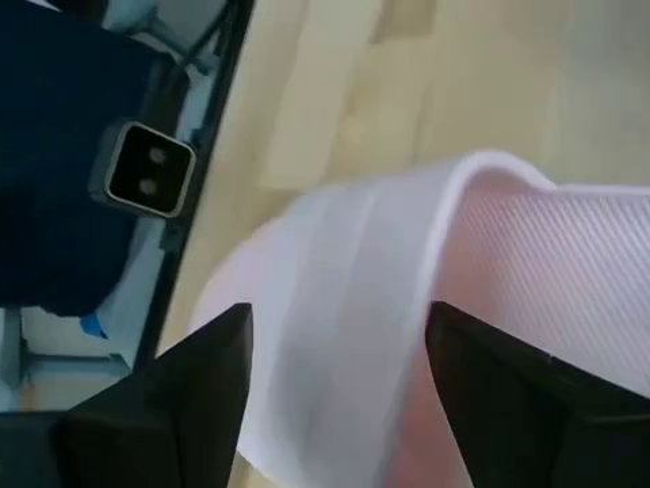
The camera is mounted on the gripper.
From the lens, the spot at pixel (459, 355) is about 8.8 centimetres away.
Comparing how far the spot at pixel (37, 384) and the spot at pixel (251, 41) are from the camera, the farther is the spot at pixel (37, 384).
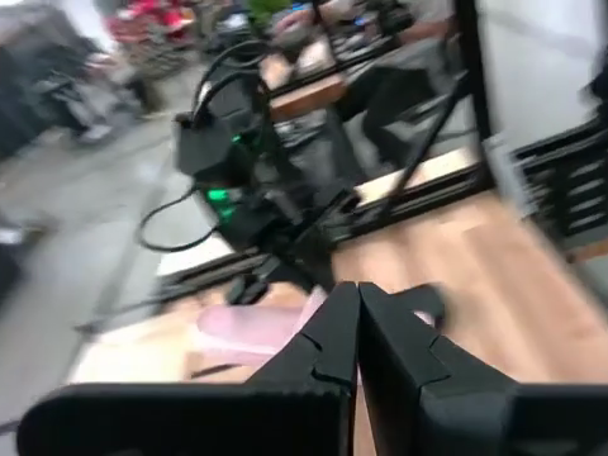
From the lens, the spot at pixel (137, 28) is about 576.4 centimetres away.
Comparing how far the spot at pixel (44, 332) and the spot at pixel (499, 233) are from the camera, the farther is the spot at pixel (44, 332).
